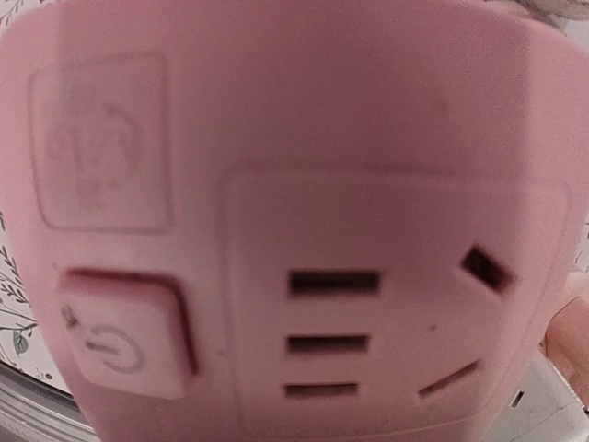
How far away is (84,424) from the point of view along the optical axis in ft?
0.598

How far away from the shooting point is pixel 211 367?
1.05 inches

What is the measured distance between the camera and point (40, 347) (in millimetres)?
147

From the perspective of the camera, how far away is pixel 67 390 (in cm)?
16.4
